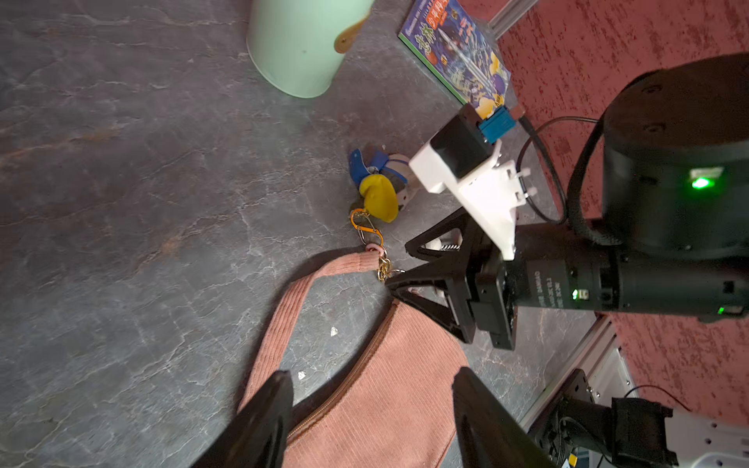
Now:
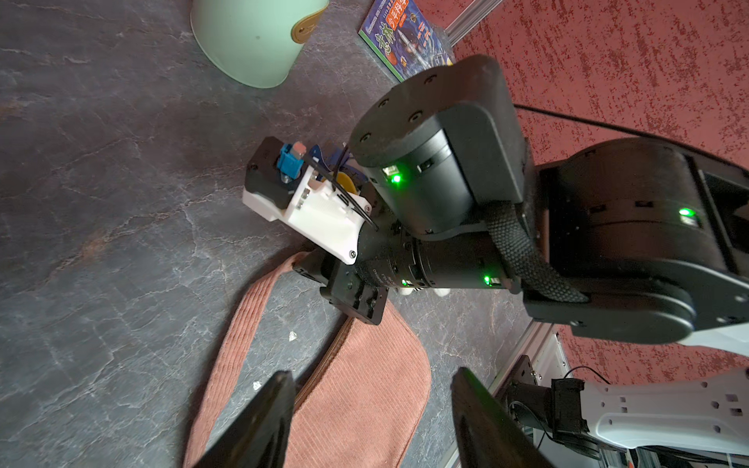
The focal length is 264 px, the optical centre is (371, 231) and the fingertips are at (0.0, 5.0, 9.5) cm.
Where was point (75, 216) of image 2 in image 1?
[156, 218]
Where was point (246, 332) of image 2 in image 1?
[286, 326]
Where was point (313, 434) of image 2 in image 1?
[352, 427]
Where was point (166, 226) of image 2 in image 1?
[226, 226]
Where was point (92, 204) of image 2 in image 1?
[169, 207]
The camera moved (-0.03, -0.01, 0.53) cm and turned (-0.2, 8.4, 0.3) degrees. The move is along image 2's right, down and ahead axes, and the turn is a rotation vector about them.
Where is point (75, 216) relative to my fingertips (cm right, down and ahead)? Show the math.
Match in image 1: (156, 218)
Lens distortion: small
With the camera's turn undone = (156, 218) rotated by (0.2, -8.4, -0.3) degrees = (82, 216)
Shift in x = 82 − 75 = 7 px, too small to triangulate
Depth ≈ 18.9 cm
Right of the camera ≈ -21.4 cm
Down from the camera ≈ -1.0 cm
From the fingertips = (right, down, depth) − fingertips = (-21.4, -1.0, 18.9) − (0.0, 5.0, 9.5) = (-21.4, -6.0, 9.4) cm
Between the fingers? no
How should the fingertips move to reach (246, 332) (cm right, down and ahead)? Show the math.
Match in image 1: (286, 326)
Lens distortion: small
With the camera's turn undone = (286, 326) rotated by (0.2, -8.4, -0.3) degrees = (242, 331)
Shift in x = 242 − 246 = -4 px, too small to triangulate
Depth ≈ 22.3 cm
Right of the camera ≈ -10.6 cm
Down from the camera ≈ 8.0 cm
From the fingertips = (right, down, depth) − fingertips = (-10.6, 8.0, 22.3) − (0.0, 5.0, 9.5) = (-10.6, 3.0, 12.8) cm
Between the fingers? no
